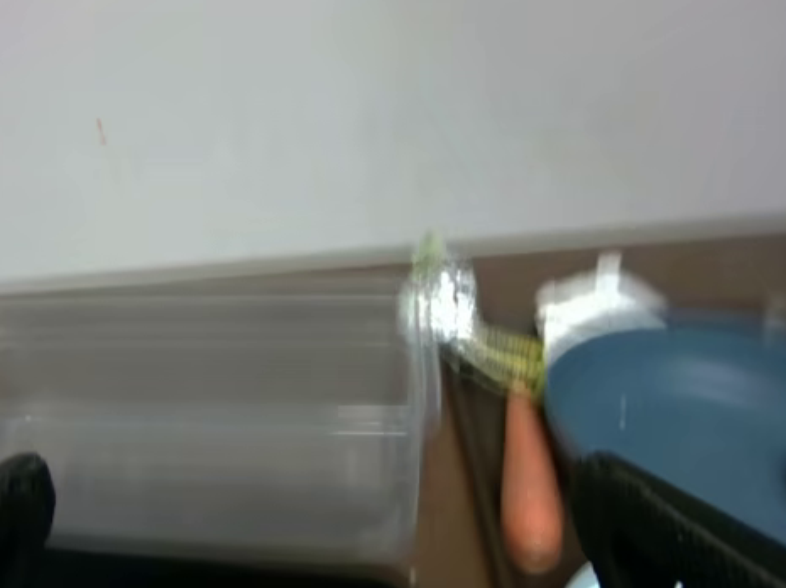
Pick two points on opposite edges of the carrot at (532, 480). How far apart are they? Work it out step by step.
Real span: about 2.6 cm
Edges: (504, 480), (555, 480)
Apparent span = 555 - 504 = 51 px
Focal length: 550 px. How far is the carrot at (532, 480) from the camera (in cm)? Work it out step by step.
Distance = focal length * real span / apparent span = 550 * 2.6 / 51 = 28.0 cm
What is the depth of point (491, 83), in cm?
55.1
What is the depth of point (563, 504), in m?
0.301
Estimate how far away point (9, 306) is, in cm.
38.4
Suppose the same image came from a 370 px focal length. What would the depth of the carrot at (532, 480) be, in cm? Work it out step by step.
Distance = focal length * real span / apparent span = 370 * 2.6 / 51 = 18.9 cm
